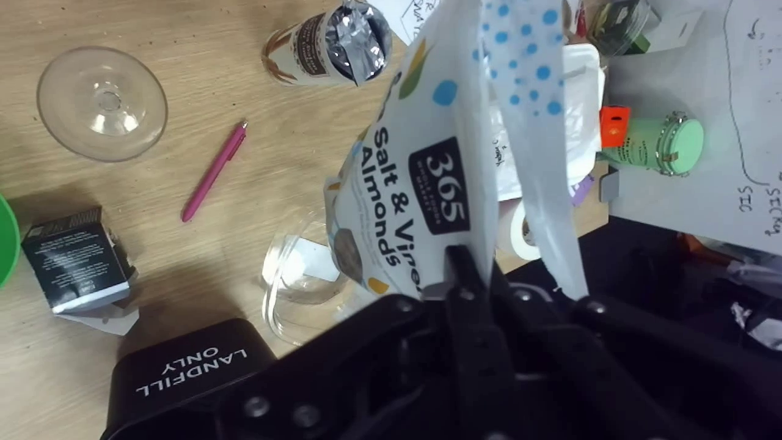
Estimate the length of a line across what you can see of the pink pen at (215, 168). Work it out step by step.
Actual size ≈ 14.1 cm
Edge pixels: (182, 220), (247, 122)
Size in pixels = sqrt((247 - 182)^2 + (220 - 122)^2) = 118 px
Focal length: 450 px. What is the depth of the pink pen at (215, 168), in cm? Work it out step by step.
Distance from the camera = focal length * actual size / size in pixels = 450 * 14.1 / 118 = 53.8 cm
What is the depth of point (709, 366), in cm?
9.7
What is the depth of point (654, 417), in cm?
7.4
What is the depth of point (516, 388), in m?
0.082
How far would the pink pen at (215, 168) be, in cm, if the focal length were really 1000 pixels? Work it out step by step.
Distance from the camera = focal length * actual size / size in pixels = 1000 * 14.1 / 118 = 119.5 cm
